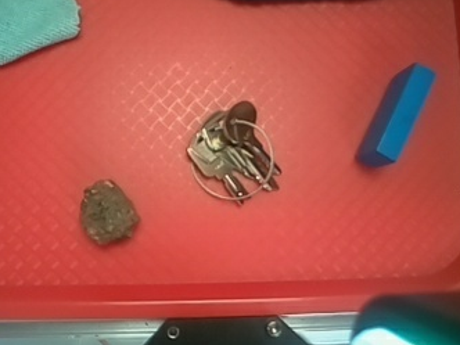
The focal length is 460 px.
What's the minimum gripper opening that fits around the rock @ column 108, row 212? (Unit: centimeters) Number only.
3.1
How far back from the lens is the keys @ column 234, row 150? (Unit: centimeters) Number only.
28.1
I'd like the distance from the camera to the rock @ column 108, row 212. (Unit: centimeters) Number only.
26.0
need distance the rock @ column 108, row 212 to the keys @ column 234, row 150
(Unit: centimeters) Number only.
8.6
